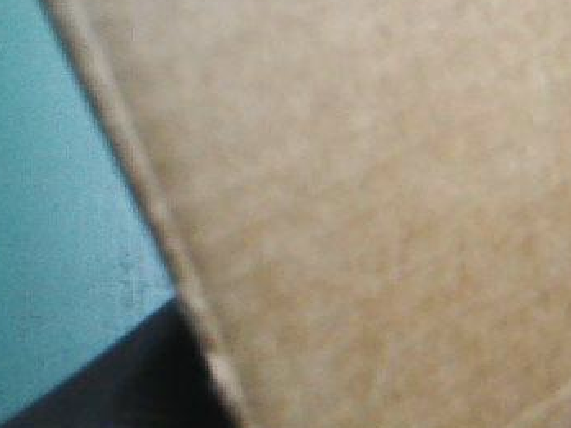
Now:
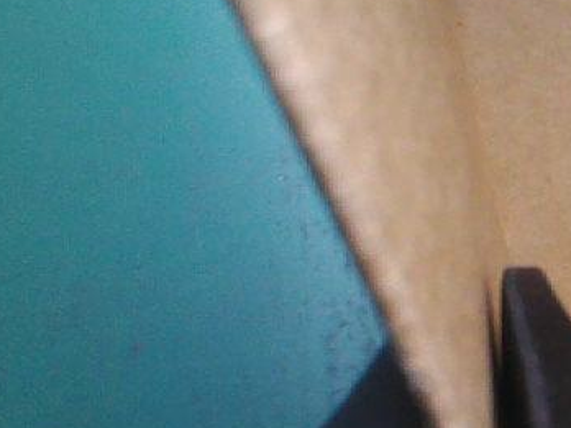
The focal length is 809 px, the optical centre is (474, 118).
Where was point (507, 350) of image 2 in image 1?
on the gripper
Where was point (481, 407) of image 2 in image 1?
moved
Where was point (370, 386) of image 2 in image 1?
on the gripper
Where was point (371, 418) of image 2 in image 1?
on the gripper
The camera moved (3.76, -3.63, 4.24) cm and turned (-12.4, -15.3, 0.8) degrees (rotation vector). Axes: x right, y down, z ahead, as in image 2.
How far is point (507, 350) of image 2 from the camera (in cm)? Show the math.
Same point in image 1: it moves with the camera, so can't triangulate
Estimated depth: about 9.9 cm
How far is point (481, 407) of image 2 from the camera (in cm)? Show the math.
Same point in image 1: it moved, so can't triangulate
Estimated depth: about 8.9 cm
